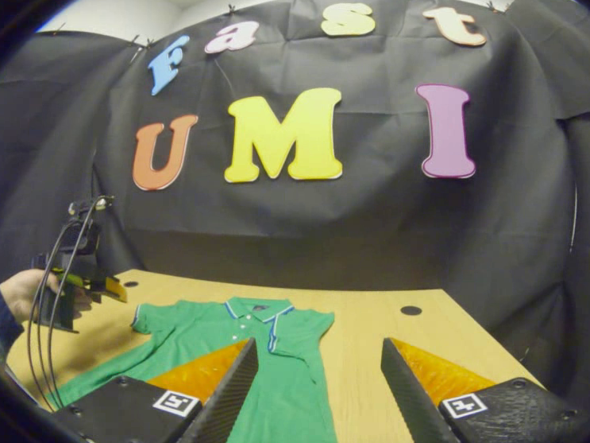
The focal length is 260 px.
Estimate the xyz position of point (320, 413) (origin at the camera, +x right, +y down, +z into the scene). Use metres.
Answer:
(0.024, 0.292, 0.246)

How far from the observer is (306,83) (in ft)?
2.30

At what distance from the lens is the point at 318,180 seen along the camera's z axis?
682mm

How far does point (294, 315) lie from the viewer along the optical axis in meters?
0.56

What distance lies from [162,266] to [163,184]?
32.8 cm

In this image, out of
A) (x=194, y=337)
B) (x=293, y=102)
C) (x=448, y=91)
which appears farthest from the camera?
(x=293, y=102)

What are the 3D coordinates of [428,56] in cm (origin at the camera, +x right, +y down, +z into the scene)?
(41.2, -62.8, 57.8)

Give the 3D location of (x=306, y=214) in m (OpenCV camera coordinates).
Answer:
(0.030, -0.022, 0.684)

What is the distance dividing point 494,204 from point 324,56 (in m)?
0.76

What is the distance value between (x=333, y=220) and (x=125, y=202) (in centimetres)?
82.4

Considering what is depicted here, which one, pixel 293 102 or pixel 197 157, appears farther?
pixel 197 157

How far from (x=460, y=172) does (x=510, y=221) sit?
0.22m

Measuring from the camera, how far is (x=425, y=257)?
2.079ft

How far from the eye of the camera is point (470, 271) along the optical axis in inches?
22.70

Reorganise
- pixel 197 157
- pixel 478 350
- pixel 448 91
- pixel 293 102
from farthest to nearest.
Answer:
1. pixel 197 157
2. pixel 293 102
3. pixel 448 91
4. pixel 478 350

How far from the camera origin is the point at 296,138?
698mm

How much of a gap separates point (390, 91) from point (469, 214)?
0.46m

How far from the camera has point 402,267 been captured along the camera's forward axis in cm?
66.0

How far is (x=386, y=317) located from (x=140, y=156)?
1.06 m

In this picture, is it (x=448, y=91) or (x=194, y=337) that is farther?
(x=448, y=91)

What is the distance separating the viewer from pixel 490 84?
1.613 ft

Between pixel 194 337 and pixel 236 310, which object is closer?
pixel 194 337

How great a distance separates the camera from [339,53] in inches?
26.77
